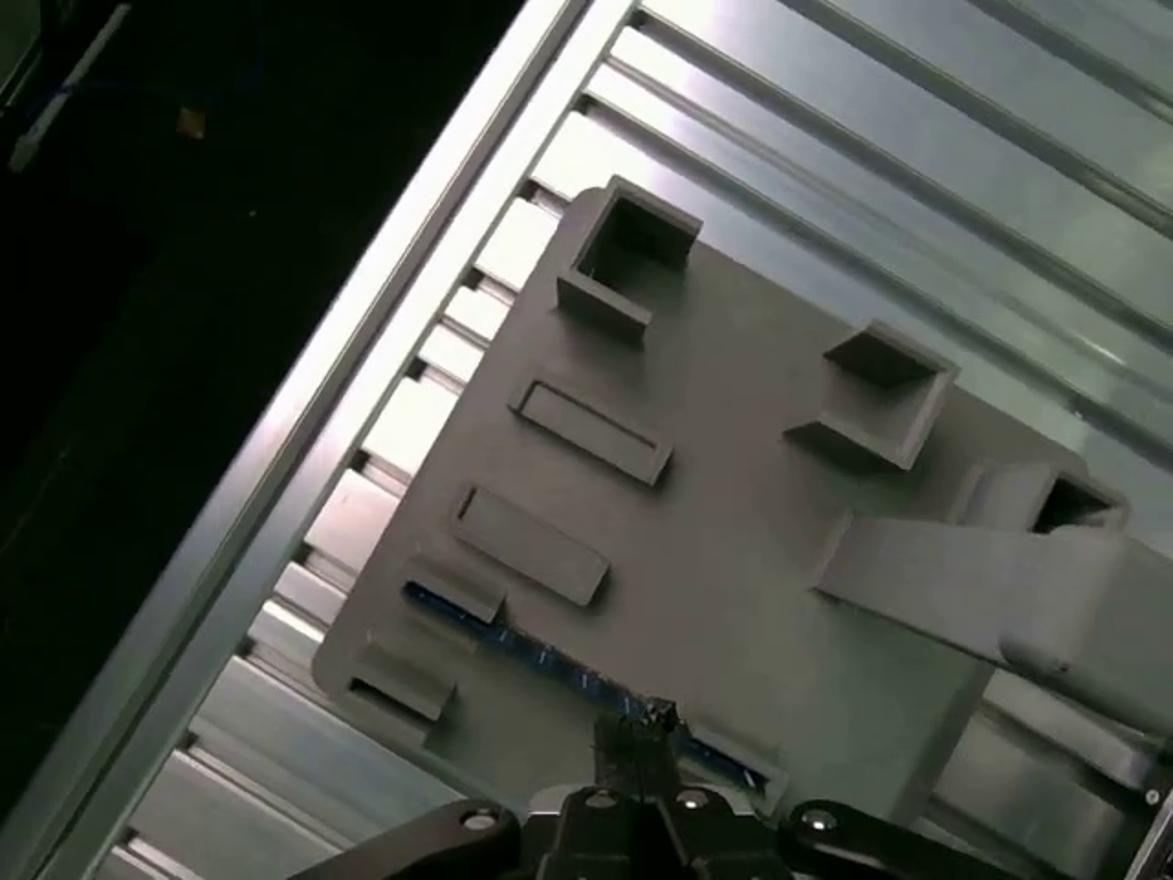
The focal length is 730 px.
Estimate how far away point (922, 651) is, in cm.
26.2
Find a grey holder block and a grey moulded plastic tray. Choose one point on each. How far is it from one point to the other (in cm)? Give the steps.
Grey holder block: pixel (886, 374), depth ≈ 24.8 cm
Grey moulded plastic tray: pixel (613, 532), depth ≈ 26.0 cm
Gap across the image ≈ 10.8 cm
Depth gap = 26.0 − 24.8 = 1.2 cm
Total distance = √(gap across the image² + depth gap²) = √(10.8² + 1.2²) = 10.9 cm
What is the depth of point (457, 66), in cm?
107.7
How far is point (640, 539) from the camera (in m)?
0.260
